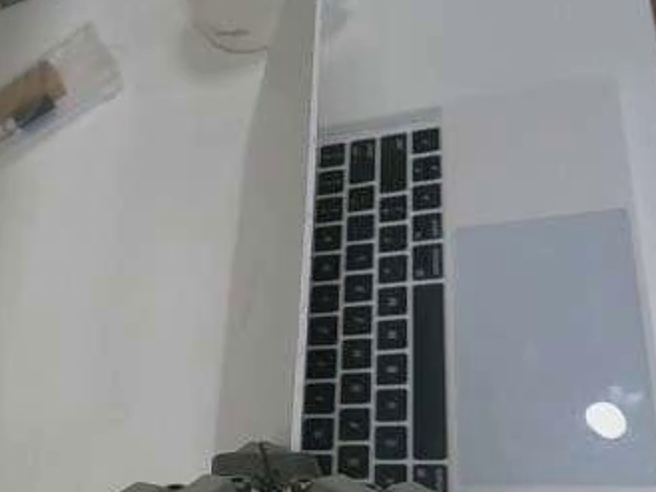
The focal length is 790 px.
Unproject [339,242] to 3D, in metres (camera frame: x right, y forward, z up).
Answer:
(0.006, 0.451, 0.002)

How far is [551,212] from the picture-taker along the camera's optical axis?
16.65 inches

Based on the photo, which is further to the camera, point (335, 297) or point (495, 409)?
point (335, 297)

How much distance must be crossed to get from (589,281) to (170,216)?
0.844ft

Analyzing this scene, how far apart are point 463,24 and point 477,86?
0.051 metres

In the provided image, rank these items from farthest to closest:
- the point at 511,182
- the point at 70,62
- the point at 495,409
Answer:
the point at 70,62, the point at 511,182, the point at 495,409

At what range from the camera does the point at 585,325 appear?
1.279ft

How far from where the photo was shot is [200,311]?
0.467 metres

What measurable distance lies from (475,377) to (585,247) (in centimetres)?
8.5

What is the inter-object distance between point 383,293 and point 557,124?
132mm

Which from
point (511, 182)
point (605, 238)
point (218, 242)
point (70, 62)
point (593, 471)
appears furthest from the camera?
point (70, 62)

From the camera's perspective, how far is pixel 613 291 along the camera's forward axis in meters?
0.394

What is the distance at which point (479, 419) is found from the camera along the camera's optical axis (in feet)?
1.254

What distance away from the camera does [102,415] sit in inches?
17.83

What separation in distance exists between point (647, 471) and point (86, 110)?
43.9 cm

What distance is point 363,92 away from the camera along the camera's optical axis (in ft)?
1.660

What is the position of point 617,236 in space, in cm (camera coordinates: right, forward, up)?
(14.0, 40.7, 0.4)

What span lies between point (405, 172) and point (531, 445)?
0.550 feet

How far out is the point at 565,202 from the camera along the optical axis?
1.389 ft

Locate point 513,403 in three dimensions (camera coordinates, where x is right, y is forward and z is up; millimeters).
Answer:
(86, 381, -75)

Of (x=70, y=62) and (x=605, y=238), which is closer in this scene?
(x=605, y=238)

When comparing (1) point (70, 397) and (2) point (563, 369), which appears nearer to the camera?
(2) point (563, 369)

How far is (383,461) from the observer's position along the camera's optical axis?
385 mm
